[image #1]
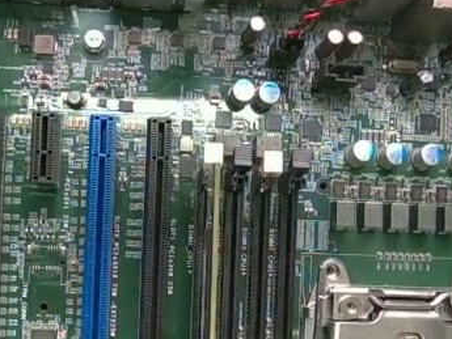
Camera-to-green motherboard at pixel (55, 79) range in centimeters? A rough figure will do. Approximately 19 centimetres.
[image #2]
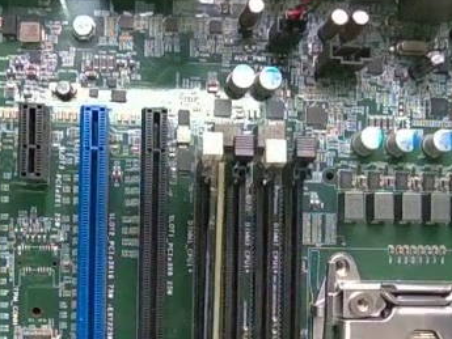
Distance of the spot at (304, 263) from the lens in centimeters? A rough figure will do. Approximately 19 centimetres.
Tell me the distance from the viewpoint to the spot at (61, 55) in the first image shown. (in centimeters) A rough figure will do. Approximately 19 centimetres.
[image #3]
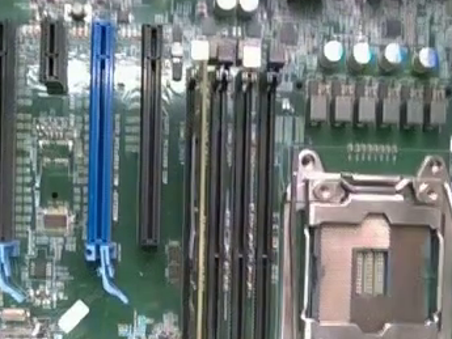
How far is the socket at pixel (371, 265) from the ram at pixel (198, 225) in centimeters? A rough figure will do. Approximately 8 centimetres.
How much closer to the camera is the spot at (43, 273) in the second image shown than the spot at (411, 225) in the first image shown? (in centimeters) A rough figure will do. 3 centimetres.
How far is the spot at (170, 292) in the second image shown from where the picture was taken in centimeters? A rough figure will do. Approximately 18 centimetres.
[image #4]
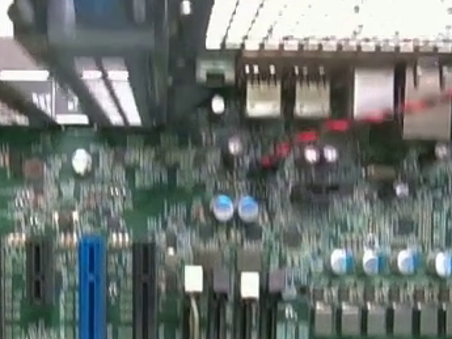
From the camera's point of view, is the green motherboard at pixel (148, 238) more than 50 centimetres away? No.
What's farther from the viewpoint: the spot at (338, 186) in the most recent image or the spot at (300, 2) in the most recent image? The spot at (338, 186) in the most recent image.
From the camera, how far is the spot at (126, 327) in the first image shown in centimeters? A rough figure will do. Approximately 18 centimetres.
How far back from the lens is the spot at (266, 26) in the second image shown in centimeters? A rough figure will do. Approximately 20 centimetres.
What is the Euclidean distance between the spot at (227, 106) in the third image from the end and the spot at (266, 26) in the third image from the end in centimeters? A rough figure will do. Approximately 3 centimetres.
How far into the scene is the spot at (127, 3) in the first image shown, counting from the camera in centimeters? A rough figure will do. Approximately 20 centimetres.
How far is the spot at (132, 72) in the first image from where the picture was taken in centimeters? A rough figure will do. Approximately 20 centimetres.
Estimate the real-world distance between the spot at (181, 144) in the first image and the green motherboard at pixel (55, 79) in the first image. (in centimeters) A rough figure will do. Approximately 5 centimetres.
